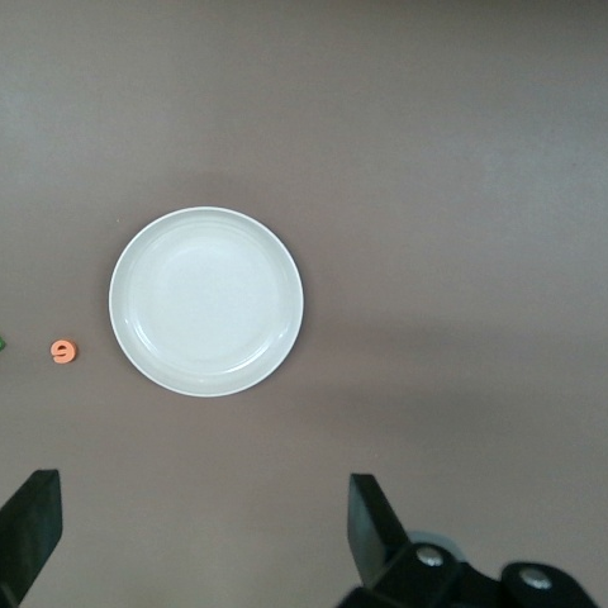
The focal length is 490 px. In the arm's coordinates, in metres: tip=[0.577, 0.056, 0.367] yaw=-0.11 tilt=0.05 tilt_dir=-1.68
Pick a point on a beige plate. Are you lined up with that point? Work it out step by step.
Beige plate: at (207, 300)
Spot straight below the gripper: (227, 305)
Gap right in the picture ≈ -0.022 m
Gap up in the picture ≈ 0.006 m
Picture right, in the arm's axes = (cos(yaw), sin(yaw)) = (cos(-0.11), sin(-0.11)) = (0.994, -0.110)
Picture up, in the arm's axes = (-sin(yaw), cos(yaw)) = (0.110, 0.994)
Move = gap right × picture right + gap up × picture up = -0.022 × (0.994, -0.110) + 0.006 × (0.110, 0.994) = (-0.021, 0.008) m
Goal = tip + move = (0.577, 0.056) + (-0.021, 0.008) = (0.556, 0.064) m
Length of the move = √((-0.021)² + 0.008²) = 0.022 m
Lined up (within 0.02 m)? 0.022 ≥ 0.02, so no
